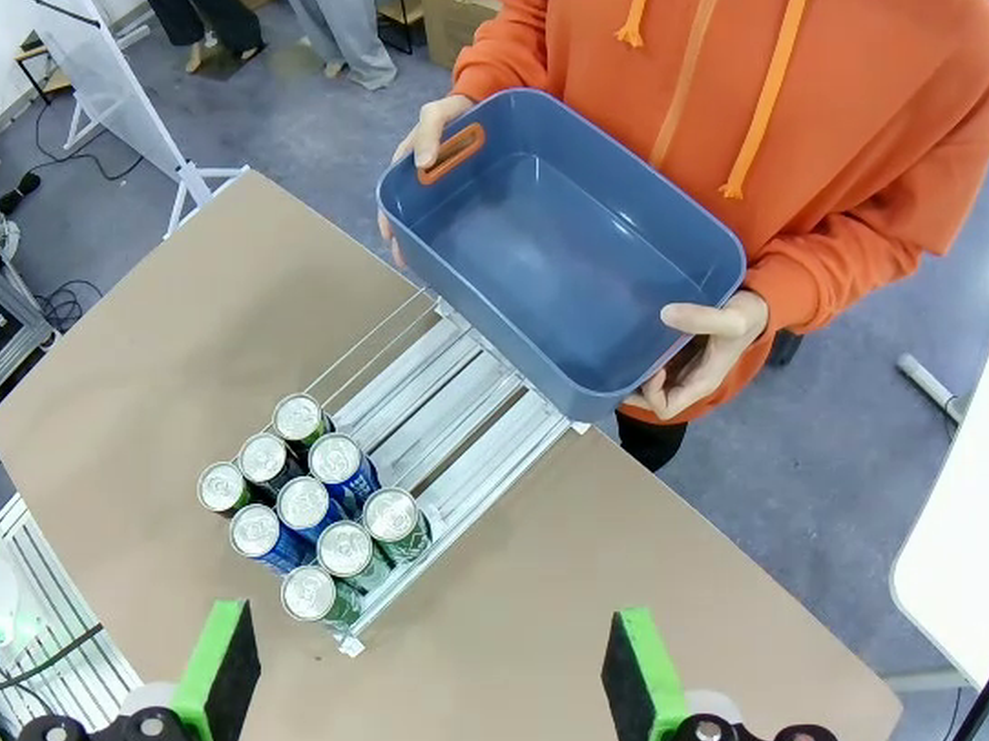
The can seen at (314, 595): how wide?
4.4 cm.

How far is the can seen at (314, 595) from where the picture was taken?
57.8 cm.

